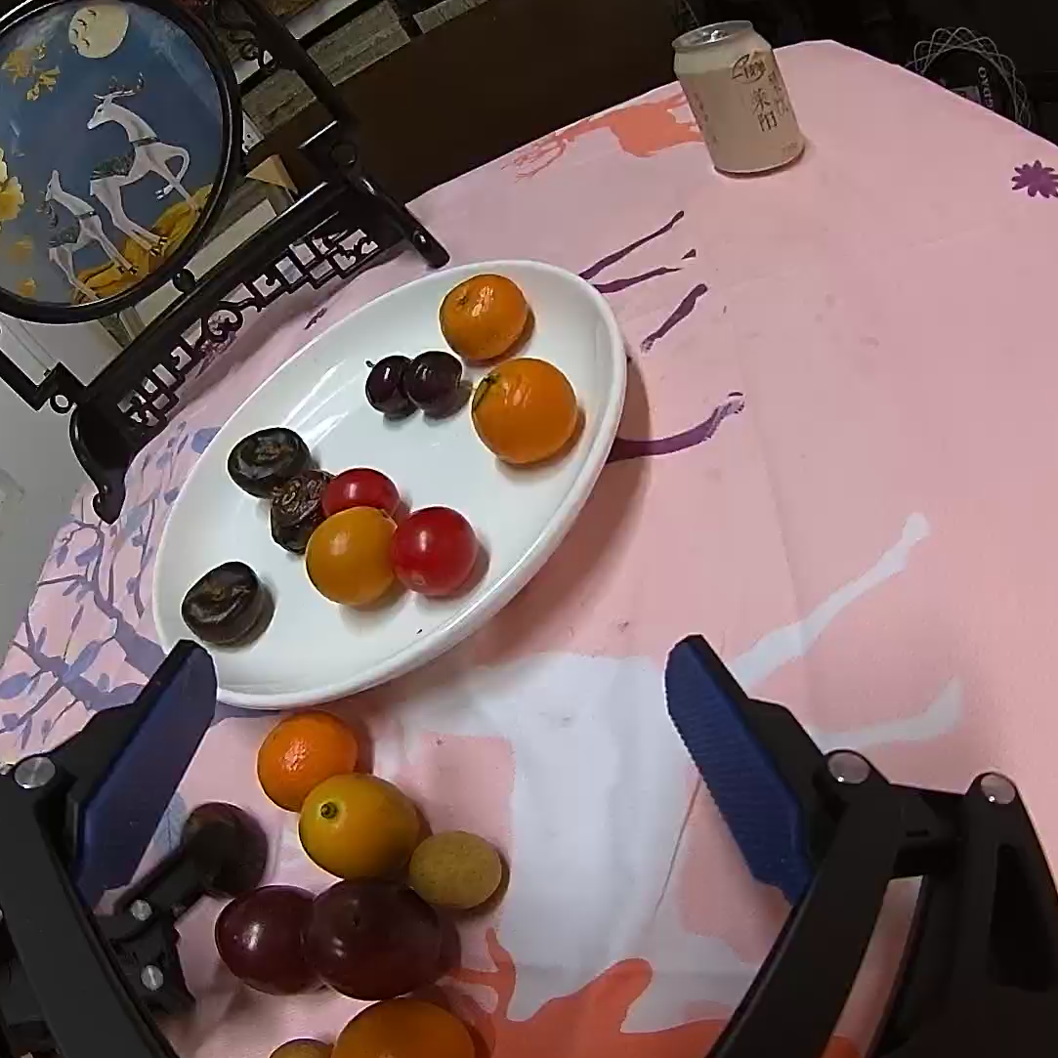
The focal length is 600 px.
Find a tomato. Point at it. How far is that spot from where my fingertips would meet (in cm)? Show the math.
Where the fingertips would meet: at (450, 646), depth ≈ 12.9 cm
Tomato: at (434, 550), depth ≈ 20.2 cm
Forward = object depth - fingertip depth = 20.2 - 12.9 = 7.3 cm
Right of the fingertips ≈ -0.5 cm
Down from the fingertips ≈ -1.3 cm
Total distance = sqrt(forward^2 + right^2 + down^2) = sqrt(7.3^2 + (-0.5)^2 + (-1.3)^2) = 7.4 cm
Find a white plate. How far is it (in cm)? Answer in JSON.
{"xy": [319, 652], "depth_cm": 23.2}
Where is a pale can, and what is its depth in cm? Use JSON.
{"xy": [727, 69], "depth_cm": 25.0}
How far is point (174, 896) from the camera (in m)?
0.144
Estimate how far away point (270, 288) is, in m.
0.506
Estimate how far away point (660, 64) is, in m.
0.830
